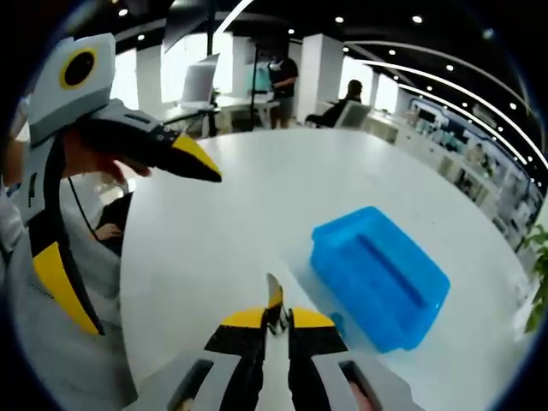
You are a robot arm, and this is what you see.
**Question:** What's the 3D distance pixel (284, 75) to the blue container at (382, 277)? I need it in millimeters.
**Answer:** ~2287 mm

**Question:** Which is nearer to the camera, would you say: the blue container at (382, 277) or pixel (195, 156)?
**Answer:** Pixel (195, 156)

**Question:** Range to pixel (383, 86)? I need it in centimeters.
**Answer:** ~362.9 cm

